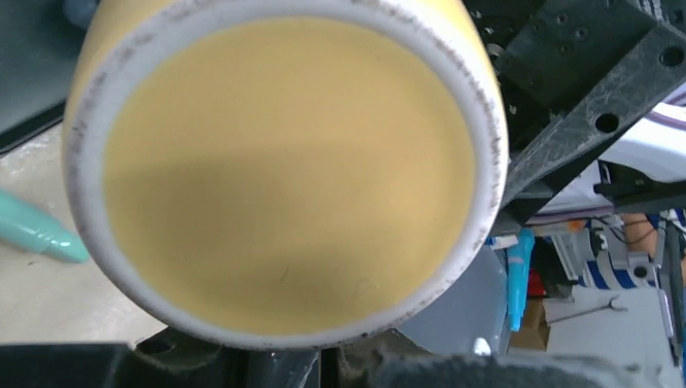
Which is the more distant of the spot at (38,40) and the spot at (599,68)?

the spot at (38,40)

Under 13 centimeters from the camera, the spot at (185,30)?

yes

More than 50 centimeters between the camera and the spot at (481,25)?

no

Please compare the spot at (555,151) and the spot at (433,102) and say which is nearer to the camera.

the spot at (433,102)

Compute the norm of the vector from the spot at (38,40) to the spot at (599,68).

44.6 centimeters

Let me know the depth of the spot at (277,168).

6.1 centimeters

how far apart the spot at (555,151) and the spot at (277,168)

14.3 centimeters

